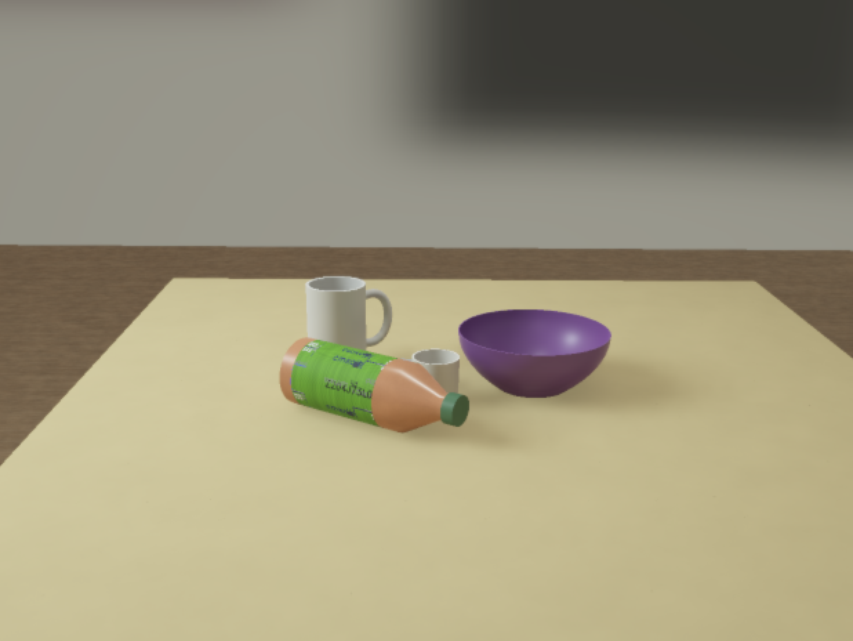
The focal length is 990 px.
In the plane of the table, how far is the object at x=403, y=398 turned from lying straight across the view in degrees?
Roughly 34°

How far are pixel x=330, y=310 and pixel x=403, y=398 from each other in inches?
Roughly 7.7 inches

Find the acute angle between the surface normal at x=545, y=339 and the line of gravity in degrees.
Roughly 55°

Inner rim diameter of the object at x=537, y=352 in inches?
Roughly 6.3 inches

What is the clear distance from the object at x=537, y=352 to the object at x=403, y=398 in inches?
Roughly 2.7 inches

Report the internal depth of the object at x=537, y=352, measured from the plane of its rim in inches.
Roughly 2.2 inches

